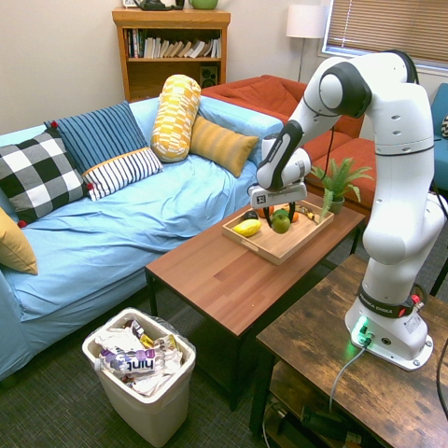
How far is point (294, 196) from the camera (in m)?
1.291
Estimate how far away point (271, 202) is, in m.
1.294
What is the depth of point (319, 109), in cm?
90.6
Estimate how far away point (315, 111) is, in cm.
91.6
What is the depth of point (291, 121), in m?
0.964
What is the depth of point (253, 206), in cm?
129.7
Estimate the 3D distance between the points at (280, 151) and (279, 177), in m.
0.083
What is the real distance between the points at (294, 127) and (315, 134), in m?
0.060
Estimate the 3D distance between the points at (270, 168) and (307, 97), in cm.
22.5
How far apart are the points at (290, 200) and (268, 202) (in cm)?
7.9
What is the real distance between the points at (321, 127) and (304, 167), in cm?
19.3
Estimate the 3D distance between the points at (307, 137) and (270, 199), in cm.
35.8
